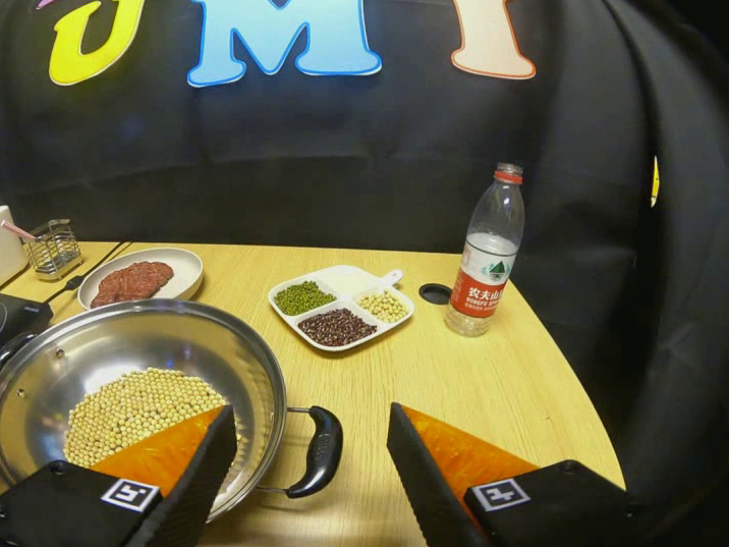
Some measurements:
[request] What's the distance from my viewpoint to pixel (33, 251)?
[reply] 14.9 in.
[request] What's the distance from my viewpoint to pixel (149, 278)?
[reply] 16.7 in.
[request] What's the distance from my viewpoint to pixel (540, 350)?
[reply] 14.5 in.
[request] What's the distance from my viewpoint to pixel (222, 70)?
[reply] 17.7 in.
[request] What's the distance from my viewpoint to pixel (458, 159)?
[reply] 22.1 in.
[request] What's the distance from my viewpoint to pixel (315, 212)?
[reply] 23.9 in.
